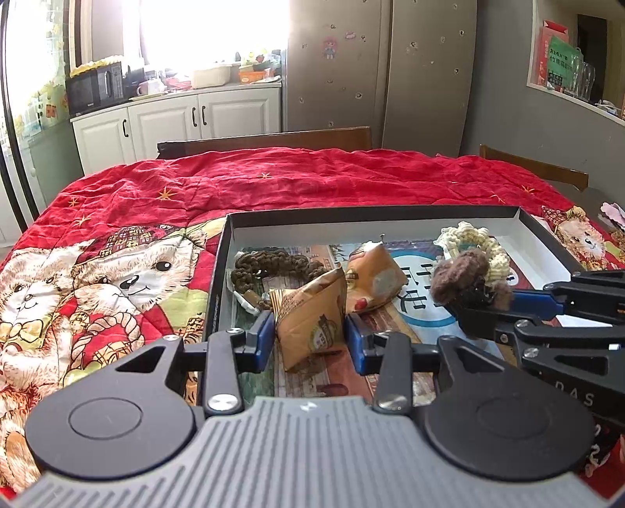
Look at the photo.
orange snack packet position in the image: 311,313
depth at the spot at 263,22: 147.2 cm.
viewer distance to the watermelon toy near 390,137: Not in the image.
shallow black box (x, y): 371,213
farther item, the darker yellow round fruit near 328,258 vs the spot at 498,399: Can't see any darker yellow round fruit.
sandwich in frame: No.
